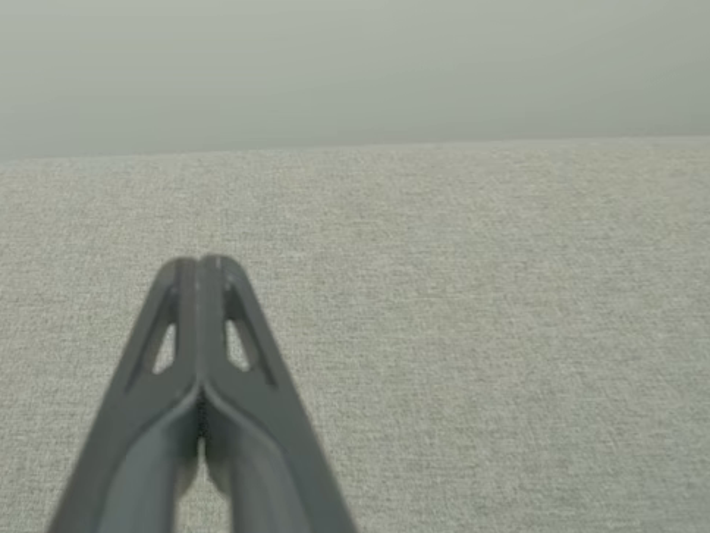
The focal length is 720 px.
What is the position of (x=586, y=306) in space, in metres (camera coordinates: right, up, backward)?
(0.097, -0.016, -0.345)

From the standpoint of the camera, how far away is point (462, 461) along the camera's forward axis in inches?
10.87

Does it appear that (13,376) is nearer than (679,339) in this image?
Yes

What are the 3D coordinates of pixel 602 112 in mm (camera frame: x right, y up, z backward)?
(220, 143, -723)

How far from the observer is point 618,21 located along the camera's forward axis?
66.9 centimetres

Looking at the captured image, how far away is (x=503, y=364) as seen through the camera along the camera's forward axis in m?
0.313

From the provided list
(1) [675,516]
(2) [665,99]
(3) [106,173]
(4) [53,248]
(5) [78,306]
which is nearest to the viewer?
(1) [675,516]

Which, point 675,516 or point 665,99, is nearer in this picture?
point 675,516

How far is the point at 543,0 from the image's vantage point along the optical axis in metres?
0.649

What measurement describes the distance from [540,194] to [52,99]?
1.541 feet

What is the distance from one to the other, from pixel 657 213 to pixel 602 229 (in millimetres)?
36

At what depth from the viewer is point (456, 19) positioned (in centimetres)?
65.0

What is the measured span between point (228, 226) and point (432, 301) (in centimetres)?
11.2

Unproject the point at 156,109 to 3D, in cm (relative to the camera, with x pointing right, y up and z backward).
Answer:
(-19.0, 15.4, -67.3)

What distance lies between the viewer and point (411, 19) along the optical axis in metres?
0.645

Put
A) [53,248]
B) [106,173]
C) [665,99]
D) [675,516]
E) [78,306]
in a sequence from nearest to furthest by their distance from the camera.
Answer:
1. [675,516]
2. [78,306]
3. [53,248]
4. [106,173]
5. [665,99]

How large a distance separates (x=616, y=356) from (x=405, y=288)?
87mm

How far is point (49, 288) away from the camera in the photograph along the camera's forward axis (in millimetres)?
330

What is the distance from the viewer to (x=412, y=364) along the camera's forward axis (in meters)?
0.309

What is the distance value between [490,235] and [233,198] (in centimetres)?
13.6

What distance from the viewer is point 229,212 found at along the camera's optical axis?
391mm

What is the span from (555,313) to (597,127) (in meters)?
0.441

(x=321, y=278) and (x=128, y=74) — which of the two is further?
(x=128, y=74)
